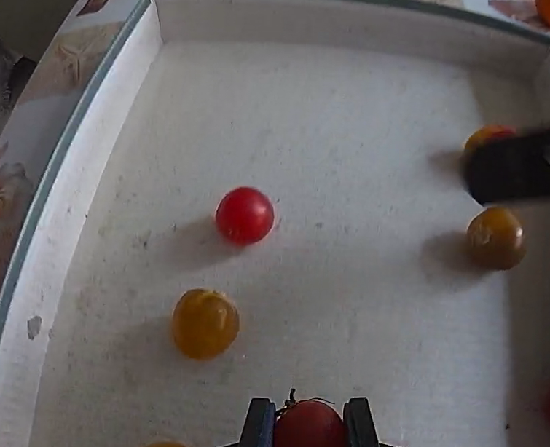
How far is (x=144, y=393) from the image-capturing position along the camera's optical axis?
13.7 cm

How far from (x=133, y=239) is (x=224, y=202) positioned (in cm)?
4.1

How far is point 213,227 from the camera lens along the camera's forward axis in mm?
167

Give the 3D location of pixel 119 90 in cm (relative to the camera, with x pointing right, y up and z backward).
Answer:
(-7.1, 6.2, -19.0)

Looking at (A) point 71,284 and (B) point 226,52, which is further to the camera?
(B) point 226,52

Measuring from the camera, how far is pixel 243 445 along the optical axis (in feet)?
0.30

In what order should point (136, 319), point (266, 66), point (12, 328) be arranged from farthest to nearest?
point (266, 66) → point (136, 319) → point (12, 328)

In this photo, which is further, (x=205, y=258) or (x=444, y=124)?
(x=444, y=124)

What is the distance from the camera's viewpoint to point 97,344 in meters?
0.15

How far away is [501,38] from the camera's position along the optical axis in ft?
0.64

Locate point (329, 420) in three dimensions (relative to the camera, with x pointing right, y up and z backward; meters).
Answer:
(0.014, -0.051, -0.107)

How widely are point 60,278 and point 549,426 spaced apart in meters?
0.19

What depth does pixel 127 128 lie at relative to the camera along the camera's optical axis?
197mm

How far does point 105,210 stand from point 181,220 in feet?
0.11

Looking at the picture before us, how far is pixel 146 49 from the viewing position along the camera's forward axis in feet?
0.69

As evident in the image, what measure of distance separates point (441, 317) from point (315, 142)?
88mm

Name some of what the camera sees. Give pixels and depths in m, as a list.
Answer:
- red cherry tomato [310, 438]: 0.104 m
- white tray [350, 25]: 0.210 m

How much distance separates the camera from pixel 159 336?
147mm
